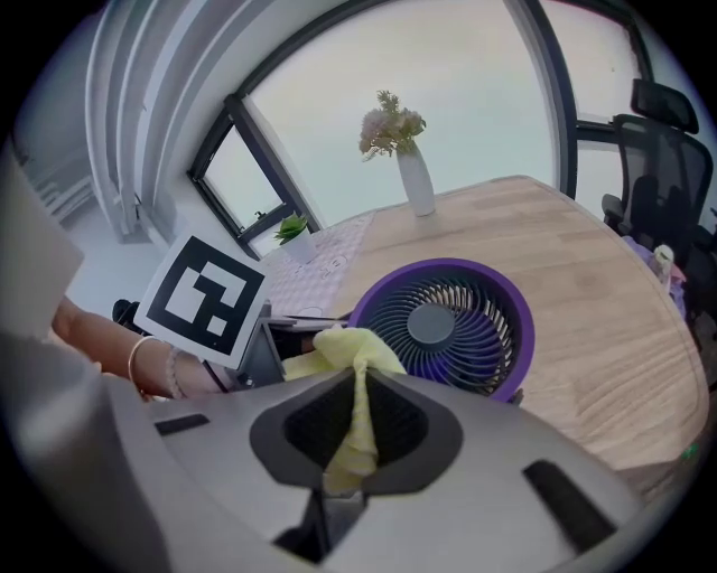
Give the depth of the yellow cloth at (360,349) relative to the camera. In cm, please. Looks like 11.6 centimeters.
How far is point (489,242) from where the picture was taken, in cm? Somewhere near 26.4 centimeters.
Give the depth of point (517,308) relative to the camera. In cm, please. About 9.6 centimeters from the camera.
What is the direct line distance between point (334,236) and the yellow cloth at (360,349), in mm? 562 millimeters
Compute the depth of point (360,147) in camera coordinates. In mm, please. Roughly 358 millimeters from the viewpoint.
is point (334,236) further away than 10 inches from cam Yes
